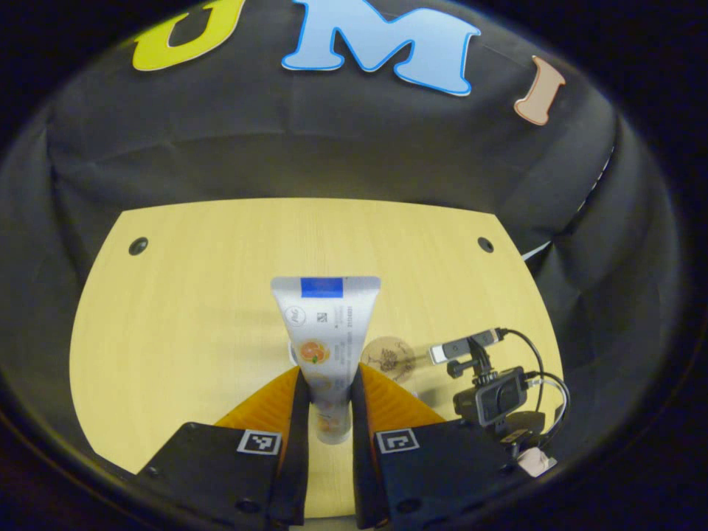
is the round cork coaster @ <389, 357> behind the white toothpaste tube @ <327, 332> depth-wise
Write 1 for yes and 0 for no.
1
the spot at pixel <316, 341> vs the wooden desktop @ <189, 310>, which is further away
The more distant is the wooden desktop @ <189, 310>.
Is the spot at pixel <345, 287> nearer the camera than the spot at pixel <484, 296>, or is it the reverse?
The spot at pixel <345, 287> is nearer.
How far off is the spot at pixel <501, 262> from whoever took this picture?
It's about 23.8 inches away.
Let me know the depth of the spot at pixel <191, 349>.
It's 12.7 inches away.
hey which is further back, the spot at pixel <422, 335> or the spot at pixel <352, 220>
the spot at pixel <352, 220>
How far is the white toothpaste tube @ <327, 332> away from the round cork coaster @ <389, 357>?
Around 13.7 inches.
